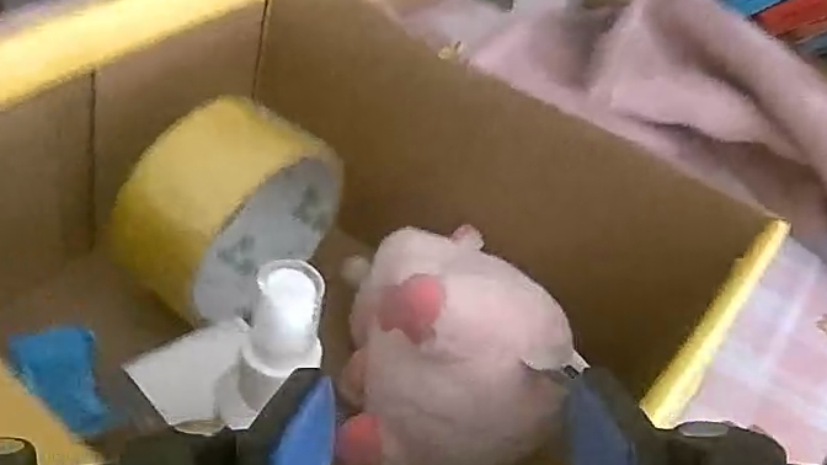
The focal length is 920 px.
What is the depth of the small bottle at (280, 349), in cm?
23.9
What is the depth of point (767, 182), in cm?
51.7
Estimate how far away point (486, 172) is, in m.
0.355
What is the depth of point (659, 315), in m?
0.331
